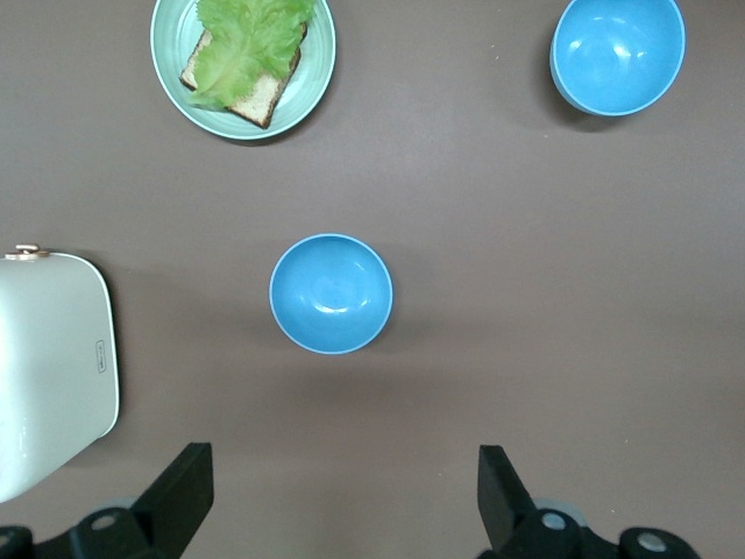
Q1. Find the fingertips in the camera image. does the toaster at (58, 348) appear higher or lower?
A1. Higher

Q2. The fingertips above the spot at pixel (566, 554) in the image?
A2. Yes

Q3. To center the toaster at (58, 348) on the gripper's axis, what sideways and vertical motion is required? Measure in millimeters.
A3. Left: 308mm and down: 27mm

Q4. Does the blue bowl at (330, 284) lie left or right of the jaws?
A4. Left

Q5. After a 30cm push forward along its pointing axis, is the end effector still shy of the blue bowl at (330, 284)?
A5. Yes

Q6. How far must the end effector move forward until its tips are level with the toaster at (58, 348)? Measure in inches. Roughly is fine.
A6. About 11in

